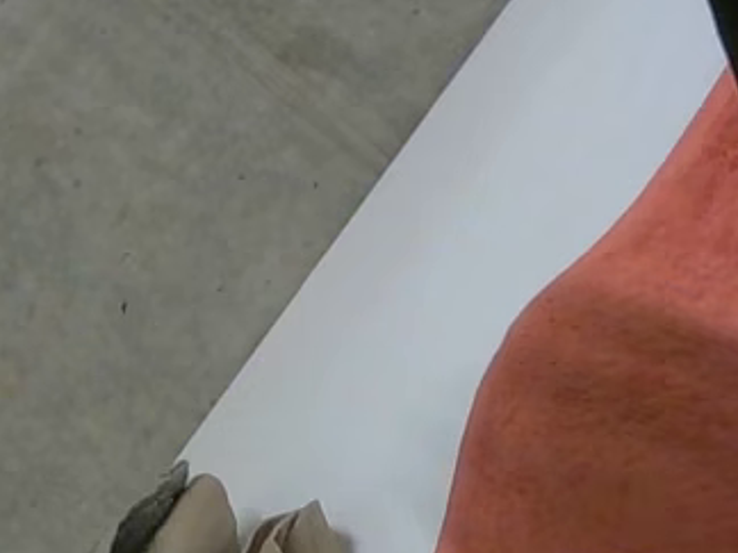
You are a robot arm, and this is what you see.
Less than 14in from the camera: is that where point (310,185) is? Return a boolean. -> False
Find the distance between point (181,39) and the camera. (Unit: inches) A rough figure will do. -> 25in.
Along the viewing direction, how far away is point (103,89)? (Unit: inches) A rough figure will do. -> 25in.
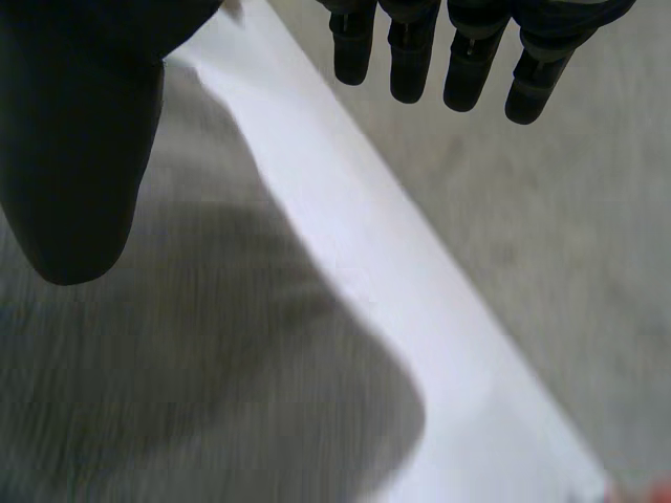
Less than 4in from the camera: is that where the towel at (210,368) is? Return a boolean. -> False
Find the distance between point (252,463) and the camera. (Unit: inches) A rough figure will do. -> 7in.
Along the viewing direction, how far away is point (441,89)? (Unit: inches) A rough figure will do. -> 26in.
